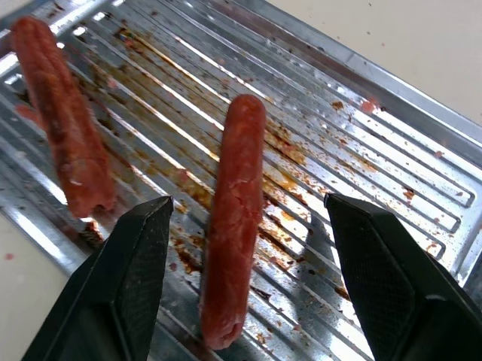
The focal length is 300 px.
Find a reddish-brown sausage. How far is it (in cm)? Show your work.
Position in the image: (236, 212)
Endpoints: (211, 218), (258, 225)
Apparent size = √((258 − 211)² + (225 − 218)²) = 48 px
Physical size ≈ 1.7 cm
Depth = focal length × physical size ÷ apparent size = 300 × 1.7 ÷ 48 = 10.6 cm
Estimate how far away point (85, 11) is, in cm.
14.8
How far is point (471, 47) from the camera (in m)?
0.15
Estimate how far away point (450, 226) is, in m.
0.12
